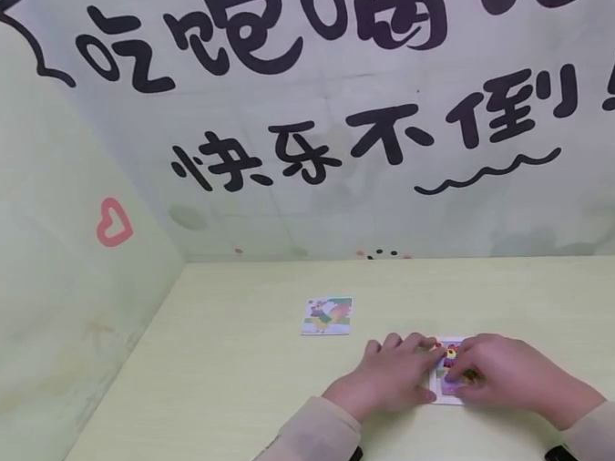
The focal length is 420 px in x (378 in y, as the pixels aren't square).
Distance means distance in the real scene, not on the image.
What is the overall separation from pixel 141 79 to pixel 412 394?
54.1cm

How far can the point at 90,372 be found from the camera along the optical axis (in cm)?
62.8

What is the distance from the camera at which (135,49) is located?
20.92 inches

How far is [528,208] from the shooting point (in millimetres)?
605

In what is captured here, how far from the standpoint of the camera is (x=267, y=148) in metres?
0.598

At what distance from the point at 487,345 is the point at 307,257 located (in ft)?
1.249

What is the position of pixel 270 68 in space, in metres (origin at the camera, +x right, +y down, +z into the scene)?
(-0.042, -0.211, 0.510)

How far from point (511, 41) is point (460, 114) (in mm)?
100

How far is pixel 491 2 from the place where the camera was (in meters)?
0.405

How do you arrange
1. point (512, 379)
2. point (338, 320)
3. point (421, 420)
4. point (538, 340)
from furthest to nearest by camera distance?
point (338, 320) → point (538, 340) → point (421, 420) → point (512, 379)

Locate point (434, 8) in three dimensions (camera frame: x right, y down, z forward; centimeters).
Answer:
(12.9, -25.0, 42.2)

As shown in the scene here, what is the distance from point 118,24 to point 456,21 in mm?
375

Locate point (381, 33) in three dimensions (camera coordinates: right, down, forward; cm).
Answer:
(8.0, -23.5, 45.3)

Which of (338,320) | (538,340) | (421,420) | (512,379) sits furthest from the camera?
(338,320)

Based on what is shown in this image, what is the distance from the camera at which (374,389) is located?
0.435 meters

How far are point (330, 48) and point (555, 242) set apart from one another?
0.474 meters

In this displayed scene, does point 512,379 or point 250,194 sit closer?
point 512,379

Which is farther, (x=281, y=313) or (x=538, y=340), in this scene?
(x=281, y=313)

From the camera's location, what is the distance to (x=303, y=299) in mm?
716

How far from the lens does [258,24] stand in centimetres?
47.0

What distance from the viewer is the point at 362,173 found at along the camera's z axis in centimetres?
60.4

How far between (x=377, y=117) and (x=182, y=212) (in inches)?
15.59
